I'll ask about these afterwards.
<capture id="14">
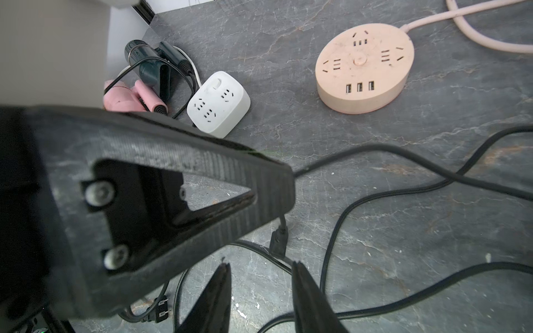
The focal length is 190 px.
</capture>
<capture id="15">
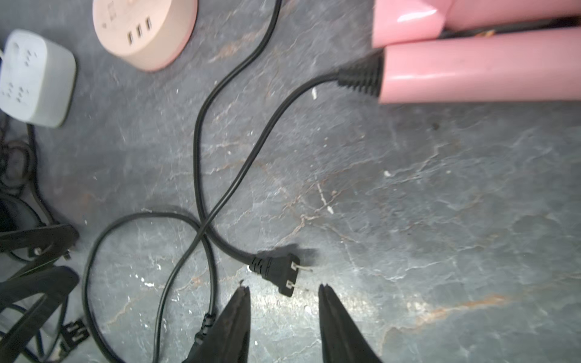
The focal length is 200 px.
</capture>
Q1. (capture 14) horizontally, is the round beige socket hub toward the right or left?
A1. Right

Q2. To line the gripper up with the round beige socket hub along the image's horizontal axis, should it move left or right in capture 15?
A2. Left

